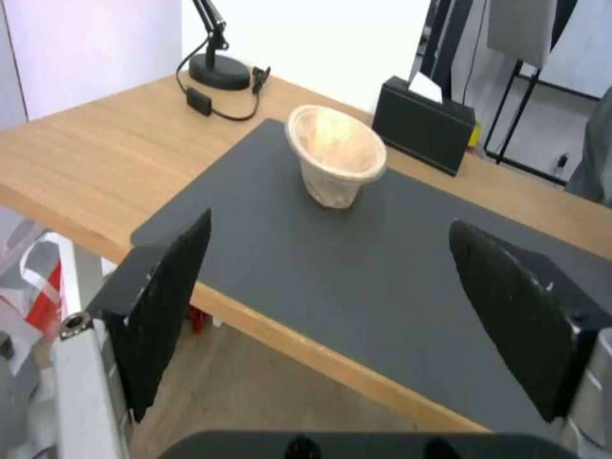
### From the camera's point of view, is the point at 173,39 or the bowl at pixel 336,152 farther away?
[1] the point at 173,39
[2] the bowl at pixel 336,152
1

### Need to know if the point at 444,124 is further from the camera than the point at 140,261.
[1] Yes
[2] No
1

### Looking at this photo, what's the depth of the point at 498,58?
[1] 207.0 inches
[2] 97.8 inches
2

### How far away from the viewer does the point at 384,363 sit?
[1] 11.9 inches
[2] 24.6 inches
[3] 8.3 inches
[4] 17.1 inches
1

